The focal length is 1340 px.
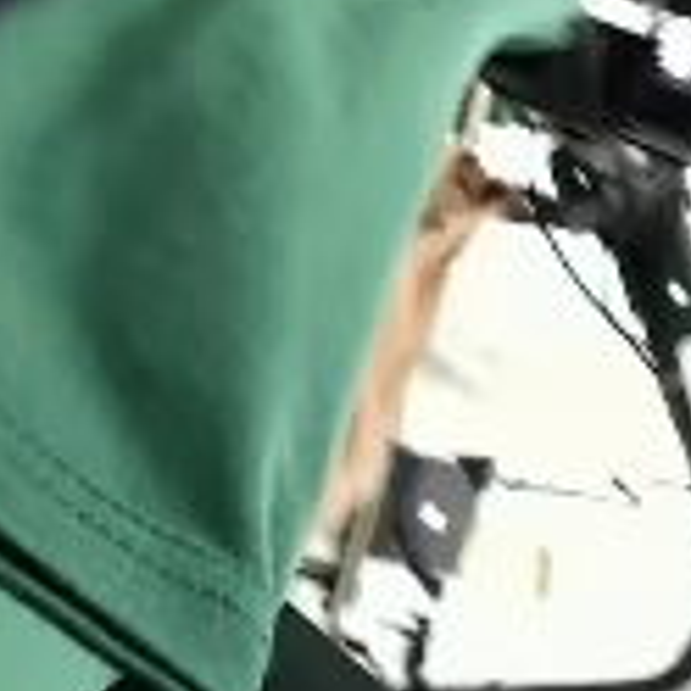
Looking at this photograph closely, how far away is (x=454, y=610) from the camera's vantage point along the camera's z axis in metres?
3.638

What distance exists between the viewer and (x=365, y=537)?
3.555m

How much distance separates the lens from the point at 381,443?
1.088 m

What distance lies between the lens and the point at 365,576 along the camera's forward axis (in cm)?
363.2
